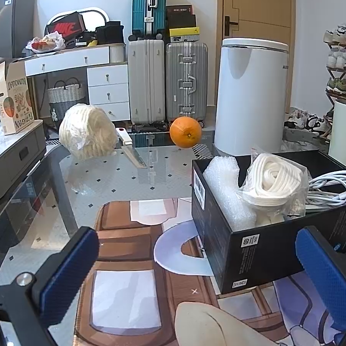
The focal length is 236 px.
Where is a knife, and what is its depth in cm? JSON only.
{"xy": [132, 150], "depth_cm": 46.2}
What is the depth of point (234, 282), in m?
0.17
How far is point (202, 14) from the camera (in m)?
2.03
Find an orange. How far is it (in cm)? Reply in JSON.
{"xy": [185, 131], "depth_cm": 44.5}
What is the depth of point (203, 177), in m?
0.21
